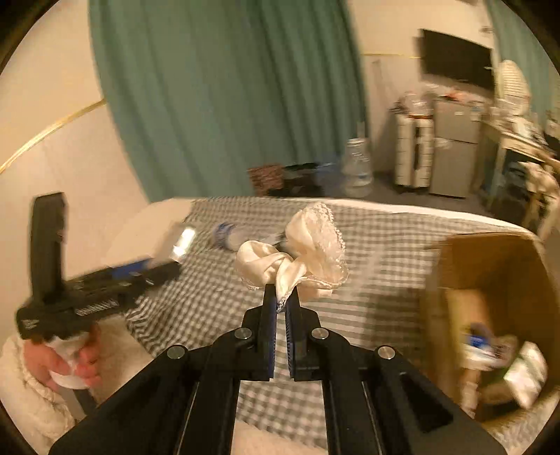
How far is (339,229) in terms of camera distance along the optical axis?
50.2 centimetres

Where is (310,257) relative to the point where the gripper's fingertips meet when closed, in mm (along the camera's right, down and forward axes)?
(19, -22, 12)

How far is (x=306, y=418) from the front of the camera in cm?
23.1

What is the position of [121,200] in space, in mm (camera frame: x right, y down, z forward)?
(-682, -146, 740)

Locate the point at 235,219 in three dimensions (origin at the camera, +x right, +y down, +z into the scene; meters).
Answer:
(-0.131, -0.045, 0.624)

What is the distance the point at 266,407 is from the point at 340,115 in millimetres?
2107

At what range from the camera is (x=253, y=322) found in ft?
0.311

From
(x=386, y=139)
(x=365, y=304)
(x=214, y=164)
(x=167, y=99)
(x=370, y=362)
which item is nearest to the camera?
(x=370, y=362)

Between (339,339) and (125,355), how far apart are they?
1.700 feet

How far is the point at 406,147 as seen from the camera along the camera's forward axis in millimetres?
1304

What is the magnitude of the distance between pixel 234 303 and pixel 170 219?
0.473m

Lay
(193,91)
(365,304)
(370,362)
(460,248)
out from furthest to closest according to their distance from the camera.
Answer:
(193,91)
(365,304)
(460,248)
(370,362)

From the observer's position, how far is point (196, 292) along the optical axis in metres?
0.465

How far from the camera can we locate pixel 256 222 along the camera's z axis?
592 mm

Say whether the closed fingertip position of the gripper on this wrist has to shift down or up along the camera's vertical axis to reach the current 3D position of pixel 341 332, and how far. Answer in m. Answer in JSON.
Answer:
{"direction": "down", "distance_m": 0.128}

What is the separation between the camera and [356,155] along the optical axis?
1.427m

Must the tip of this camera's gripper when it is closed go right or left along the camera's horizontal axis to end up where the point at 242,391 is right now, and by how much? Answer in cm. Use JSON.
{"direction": "left", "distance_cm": 6.3}

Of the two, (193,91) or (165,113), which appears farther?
(193,91)

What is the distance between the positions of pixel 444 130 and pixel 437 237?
130.6 cm

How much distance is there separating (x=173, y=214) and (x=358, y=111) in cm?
178.1

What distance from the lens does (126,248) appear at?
661 millimetres

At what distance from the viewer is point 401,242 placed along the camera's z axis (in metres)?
0.420

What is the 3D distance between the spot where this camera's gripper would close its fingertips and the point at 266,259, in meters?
0.025

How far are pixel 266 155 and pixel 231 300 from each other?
176.8 cm

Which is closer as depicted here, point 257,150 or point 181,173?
point 181,173

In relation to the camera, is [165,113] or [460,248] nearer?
[460,248]

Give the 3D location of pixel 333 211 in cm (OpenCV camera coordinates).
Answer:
(13.5, -6.0, 54.1)
